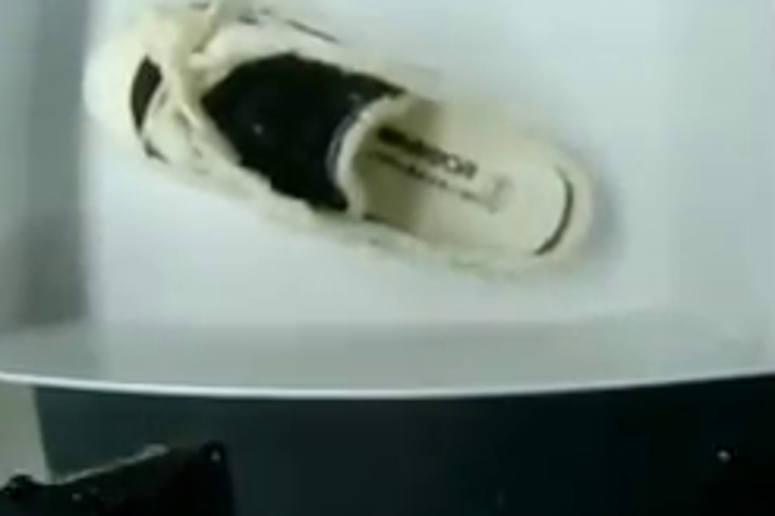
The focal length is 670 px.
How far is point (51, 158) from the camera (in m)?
0.338
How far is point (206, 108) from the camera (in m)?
0.274
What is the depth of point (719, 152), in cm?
26.7
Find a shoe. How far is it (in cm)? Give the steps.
Position in the image: (247, 102)
Endpoints: (300, 225), (378, 64)
Size in the image = √((378 − 300)² + (225 − 64)²) = 179 px
True size ≈ 7.8 cm
Depth = focal length × true size ÷ size in the image = 670 × 7.8 ÷ 179 = 29.2 cm
